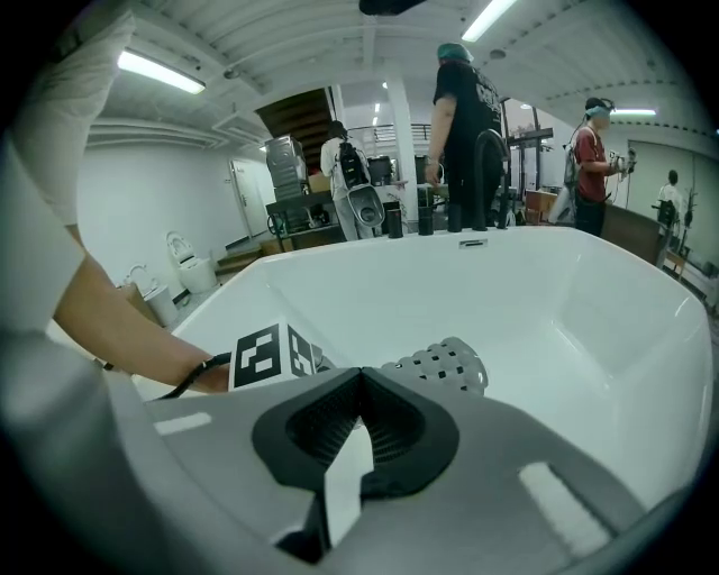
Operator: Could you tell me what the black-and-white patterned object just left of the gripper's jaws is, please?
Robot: It is a cube with black-and-white square markers on its faces.
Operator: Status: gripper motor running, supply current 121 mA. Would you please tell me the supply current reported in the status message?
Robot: 121 mA
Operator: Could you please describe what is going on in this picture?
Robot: A gripper is held over a white bathtub, with a grey perforated object lying inside the tub. An arm and a cube with black-and-white markers are on the left. Several people stand in the background of a bright indoor room with white walls and strip lights.
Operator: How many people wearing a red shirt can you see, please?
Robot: One person
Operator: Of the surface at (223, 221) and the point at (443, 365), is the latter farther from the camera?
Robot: no
